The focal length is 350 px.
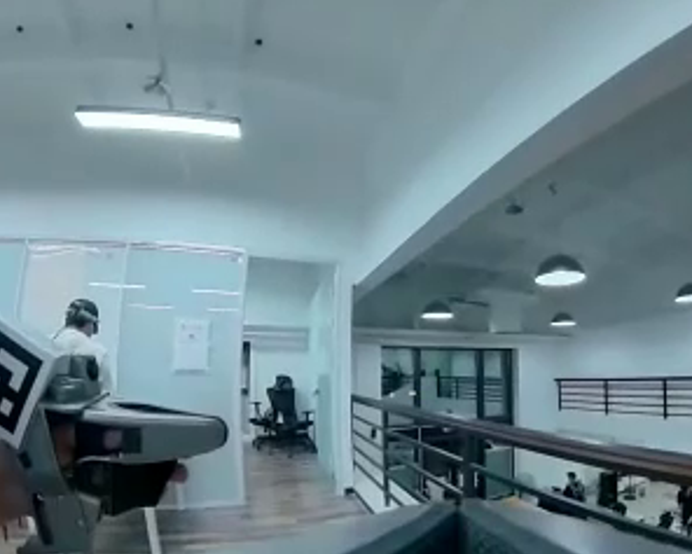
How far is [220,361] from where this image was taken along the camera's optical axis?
323.9 centimetres

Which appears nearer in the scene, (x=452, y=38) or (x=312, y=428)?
(x=452, y=38)

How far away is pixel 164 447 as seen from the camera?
238mm

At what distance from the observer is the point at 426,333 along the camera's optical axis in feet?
19.291

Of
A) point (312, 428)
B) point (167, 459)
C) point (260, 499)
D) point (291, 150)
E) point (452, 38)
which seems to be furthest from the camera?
point (312, 428)

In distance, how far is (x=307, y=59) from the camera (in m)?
2.818

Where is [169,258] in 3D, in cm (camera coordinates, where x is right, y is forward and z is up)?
(-162.6, 335.0, 19.1)

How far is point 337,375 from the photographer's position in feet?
11.203

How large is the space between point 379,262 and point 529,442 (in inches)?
81.22

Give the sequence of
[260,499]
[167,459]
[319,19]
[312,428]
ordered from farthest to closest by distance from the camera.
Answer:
[312,428] > [260,499] > [319,19] > [167,459]

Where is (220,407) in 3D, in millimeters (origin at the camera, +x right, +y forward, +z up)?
(-1157, 3133, -1121)

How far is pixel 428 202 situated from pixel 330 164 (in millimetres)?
2028

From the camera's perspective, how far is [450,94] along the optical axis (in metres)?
2.025

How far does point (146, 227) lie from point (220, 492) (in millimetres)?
2435

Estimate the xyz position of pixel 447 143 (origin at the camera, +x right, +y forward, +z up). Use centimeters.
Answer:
(55.1, 196.7, 78.9)

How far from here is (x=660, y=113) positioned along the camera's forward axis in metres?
2.191

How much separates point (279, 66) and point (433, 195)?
185.6cm

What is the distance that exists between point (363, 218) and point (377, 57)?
157.6 centimetres

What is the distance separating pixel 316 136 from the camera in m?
3.630

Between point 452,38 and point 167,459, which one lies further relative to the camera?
point 452,38

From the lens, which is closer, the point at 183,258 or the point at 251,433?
the point at 183,258

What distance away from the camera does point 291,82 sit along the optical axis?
3.034 metres

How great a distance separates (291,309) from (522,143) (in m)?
4.805
